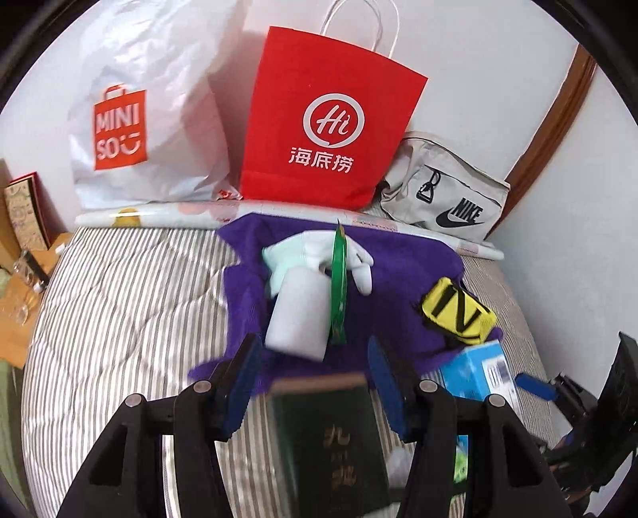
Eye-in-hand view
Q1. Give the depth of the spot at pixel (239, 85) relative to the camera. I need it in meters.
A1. Looks like 0.245 meters.

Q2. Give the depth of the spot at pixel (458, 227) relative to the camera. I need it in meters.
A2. Looks like 0.432 meters.

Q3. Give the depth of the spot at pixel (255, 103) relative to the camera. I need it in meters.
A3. Looks like 0.249 meters.

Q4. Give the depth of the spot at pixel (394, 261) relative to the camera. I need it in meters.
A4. Looks like 0.369 meters.

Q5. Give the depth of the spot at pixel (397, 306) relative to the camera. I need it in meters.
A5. Looks like 0.317 meters.

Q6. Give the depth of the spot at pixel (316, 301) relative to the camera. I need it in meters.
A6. Looks like 0.225 meters.

